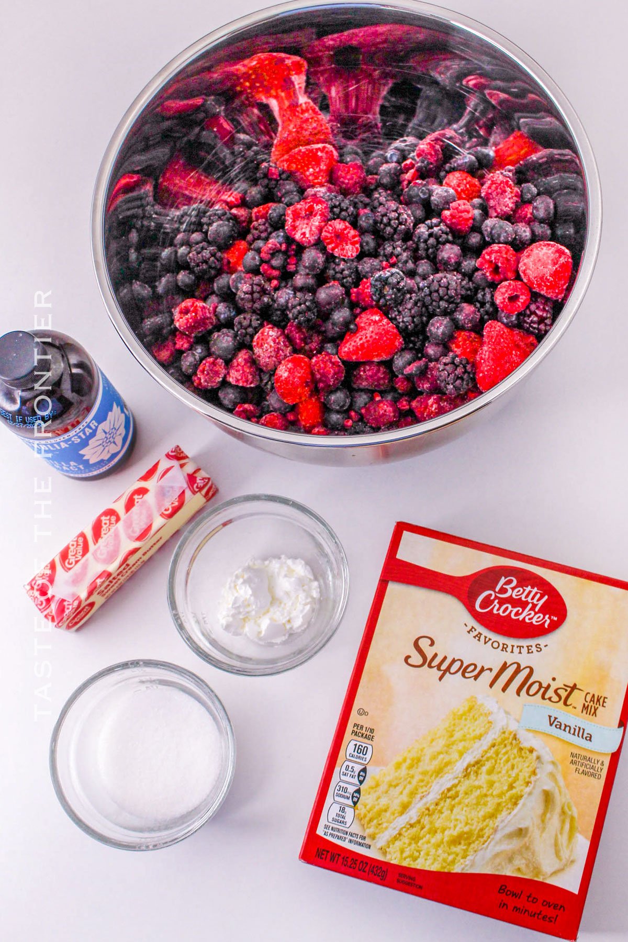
What width must the gripper clear to close on the stick of butter at [121, 540] (centimeters)?
Answer:
The estimated width of the stick of butter at [121, 540] is 3.2 cm.
Does the glass bowl of sugar at [142, 754] measure wider than 3.7 cm across?
Answer:
yep
How broad is the small glass bowl at [86, 766] (centimeters)?
Answer:
In reality, the small glass bowl at [86, 766] is 9.1 cm wide.
